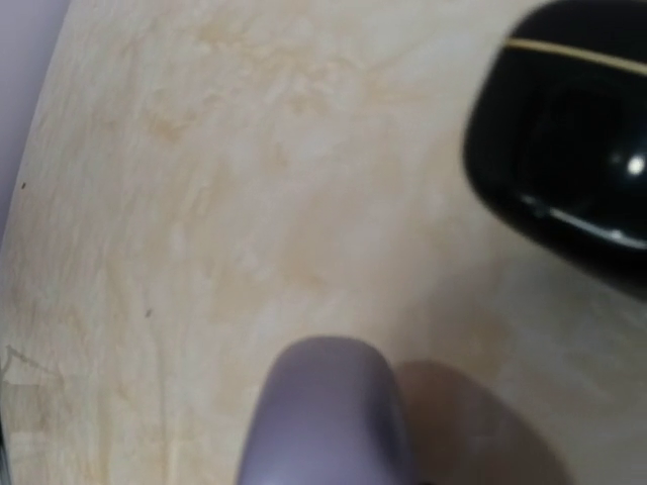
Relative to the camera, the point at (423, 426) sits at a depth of 109 millimeters.
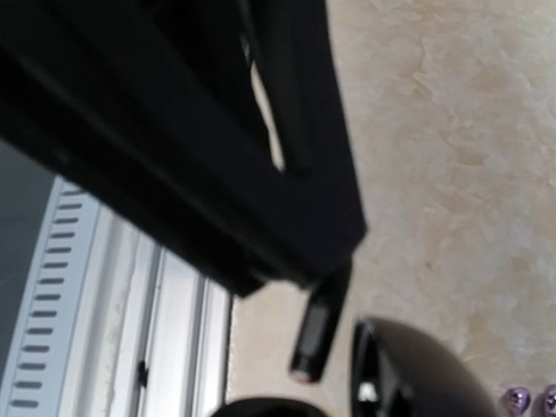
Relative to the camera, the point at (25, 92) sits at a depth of 86 millimeters.
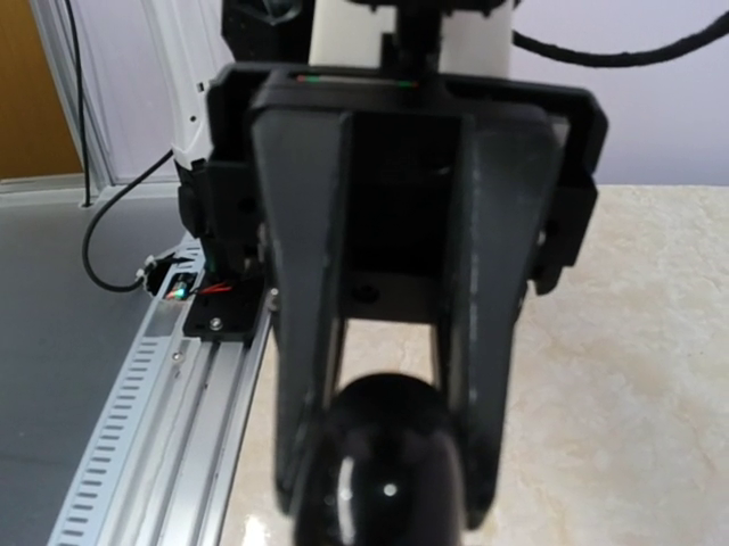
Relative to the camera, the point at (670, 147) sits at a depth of 722 millimeters.
